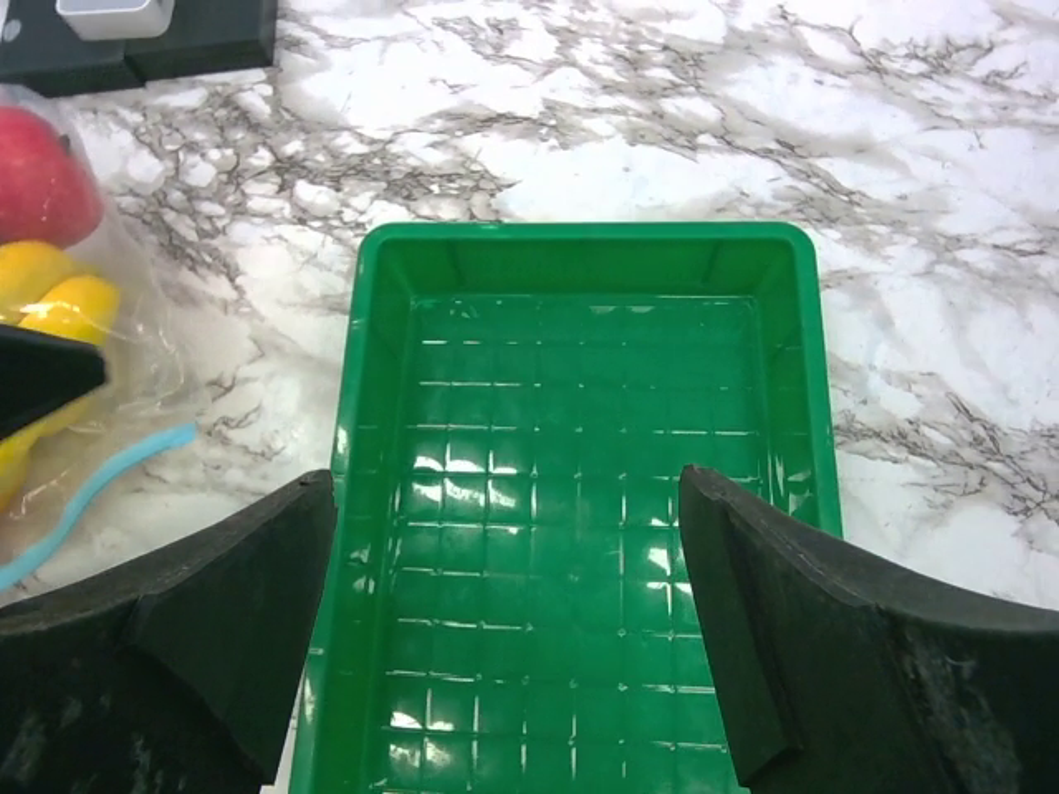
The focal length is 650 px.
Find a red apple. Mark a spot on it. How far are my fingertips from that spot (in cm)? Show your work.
Where the fingertips would meet: pixel (509, 486), depth ≈ 14.9 cm
Red apple: pixel (50, 194), depth ≈ 34.6 cm
Ahead = object depth - fingertip depth = 34.6 - 14.9 = 19.7 cm
Right of the fingertips ≈ -25.6 cm
Down from the fingertips ≈ -13.2 cm
Distance = sqrt(ahead^2 + right^2 + down^2) = sqrt(19.7^2 + (-25.6)^2 + (-13.2)^2) = 34.9 cm
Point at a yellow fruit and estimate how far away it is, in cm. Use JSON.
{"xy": [30, 265], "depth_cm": 33.9}
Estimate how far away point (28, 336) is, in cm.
15.3
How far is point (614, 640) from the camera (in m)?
0.344
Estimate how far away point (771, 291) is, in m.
0.372
